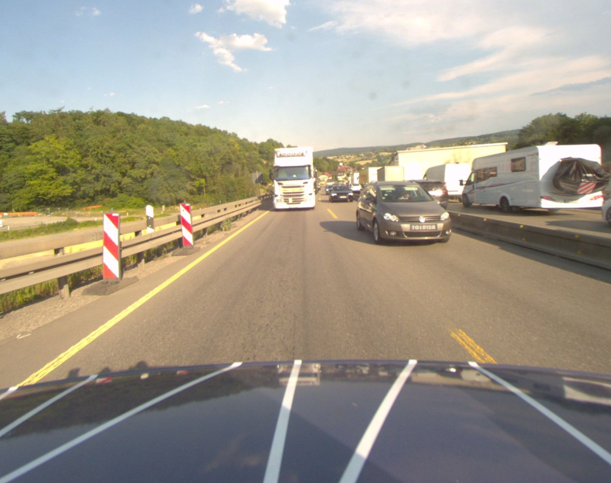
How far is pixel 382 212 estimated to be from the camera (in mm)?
8886

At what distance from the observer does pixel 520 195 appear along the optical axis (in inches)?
550

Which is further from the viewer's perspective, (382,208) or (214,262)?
(382,208)

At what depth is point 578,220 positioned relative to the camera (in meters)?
12.7

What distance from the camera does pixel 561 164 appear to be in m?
12.6

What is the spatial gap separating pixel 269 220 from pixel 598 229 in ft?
40.0

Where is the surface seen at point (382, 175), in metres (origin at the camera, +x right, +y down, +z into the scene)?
(9.41, -8.06, 41.00)

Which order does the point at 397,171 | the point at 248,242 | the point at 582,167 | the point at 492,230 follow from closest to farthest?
the point at 492,230, the point at 248,242, the point at 582,167, the point at 397,171

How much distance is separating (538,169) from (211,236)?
40.8 feet

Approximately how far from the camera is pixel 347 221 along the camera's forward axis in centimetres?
1487

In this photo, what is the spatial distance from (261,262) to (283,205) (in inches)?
496

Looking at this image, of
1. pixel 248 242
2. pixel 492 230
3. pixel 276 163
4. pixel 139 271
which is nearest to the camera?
pixel 139 271

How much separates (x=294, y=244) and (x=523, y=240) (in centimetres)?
548

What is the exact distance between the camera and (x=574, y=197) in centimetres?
1222

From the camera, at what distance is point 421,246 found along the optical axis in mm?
8909

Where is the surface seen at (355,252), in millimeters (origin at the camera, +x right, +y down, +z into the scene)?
(1192, 232, 8209)

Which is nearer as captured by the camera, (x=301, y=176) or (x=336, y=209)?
(x=301, y=176)

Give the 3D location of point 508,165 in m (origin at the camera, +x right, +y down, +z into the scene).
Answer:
(8.82, -3.34, 14.64)

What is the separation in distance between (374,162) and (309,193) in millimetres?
31256

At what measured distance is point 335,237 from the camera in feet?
35.1

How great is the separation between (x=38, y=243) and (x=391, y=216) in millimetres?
68461

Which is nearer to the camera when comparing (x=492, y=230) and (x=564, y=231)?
(x=492, y=230)

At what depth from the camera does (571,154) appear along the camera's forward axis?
12.5 metres
